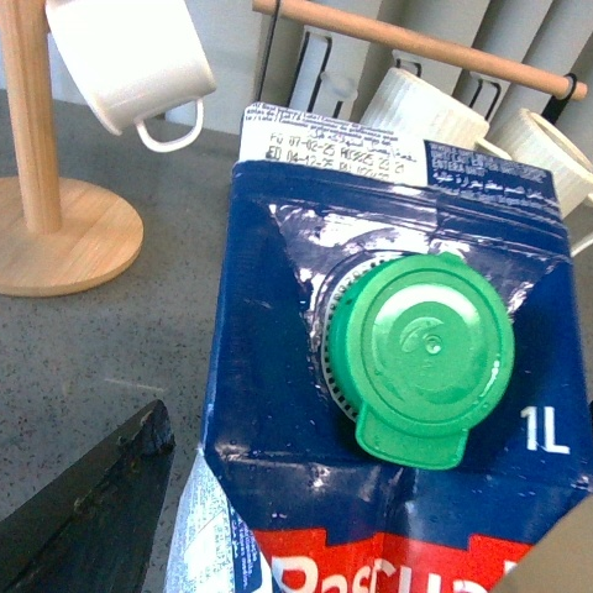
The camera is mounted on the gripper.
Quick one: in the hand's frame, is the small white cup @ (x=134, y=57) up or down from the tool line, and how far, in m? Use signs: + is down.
-0.053
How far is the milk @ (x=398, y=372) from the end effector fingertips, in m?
0.031
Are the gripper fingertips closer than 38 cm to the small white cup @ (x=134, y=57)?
Yes
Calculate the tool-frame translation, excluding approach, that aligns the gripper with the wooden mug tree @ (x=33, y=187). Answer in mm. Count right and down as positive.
[-189, 20]
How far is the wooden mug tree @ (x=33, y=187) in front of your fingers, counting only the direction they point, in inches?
8.8
